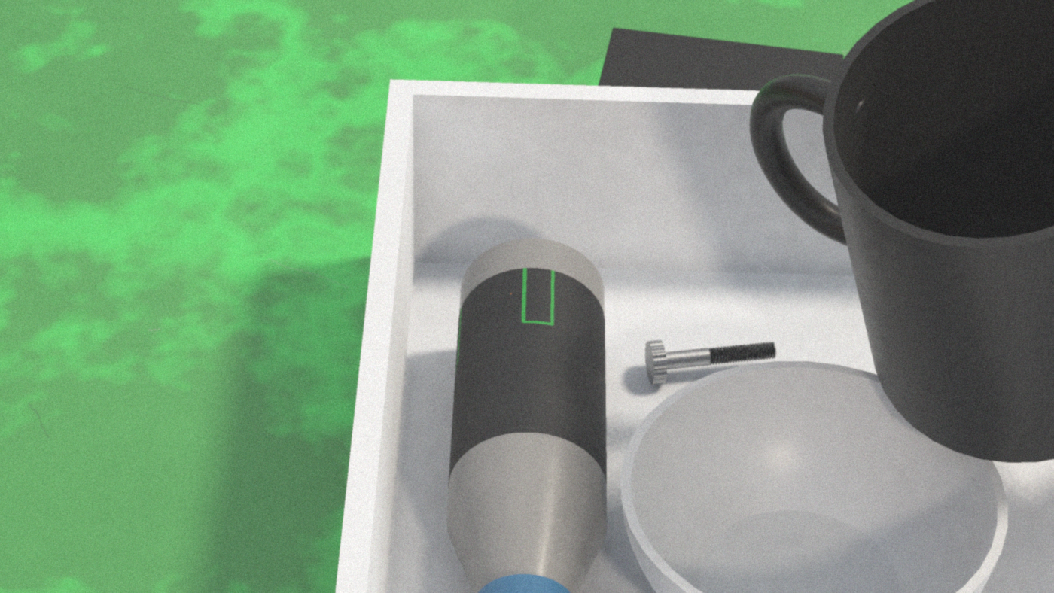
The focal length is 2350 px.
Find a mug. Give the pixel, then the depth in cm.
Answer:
(948, 167), 70.9 cm

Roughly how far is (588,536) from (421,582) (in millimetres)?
59

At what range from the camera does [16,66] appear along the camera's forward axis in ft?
2.98

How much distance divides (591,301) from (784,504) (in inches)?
3.49

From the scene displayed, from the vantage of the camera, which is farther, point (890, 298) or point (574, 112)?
point (574, 112)

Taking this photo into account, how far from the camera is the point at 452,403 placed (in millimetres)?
765

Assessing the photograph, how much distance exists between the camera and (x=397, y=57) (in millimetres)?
918

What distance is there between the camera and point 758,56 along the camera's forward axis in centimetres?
87.6

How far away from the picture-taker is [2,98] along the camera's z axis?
0.89 m

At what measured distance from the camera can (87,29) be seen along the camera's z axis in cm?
92.8

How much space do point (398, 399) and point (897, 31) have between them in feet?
0.65

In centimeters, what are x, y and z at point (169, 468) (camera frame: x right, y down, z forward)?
(-11.3, 5.4, 74.4)

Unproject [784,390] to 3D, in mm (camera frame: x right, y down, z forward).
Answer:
(79, 29, 722)

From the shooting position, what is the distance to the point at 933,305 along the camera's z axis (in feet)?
2.07

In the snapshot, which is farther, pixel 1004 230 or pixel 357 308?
pixel 357 308

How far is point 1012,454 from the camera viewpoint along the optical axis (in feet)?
2.24

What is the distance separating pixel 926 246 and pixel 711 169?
0.19 m

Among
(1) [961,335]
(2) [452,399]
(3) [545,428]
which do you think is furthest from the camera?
(2) [452,399]
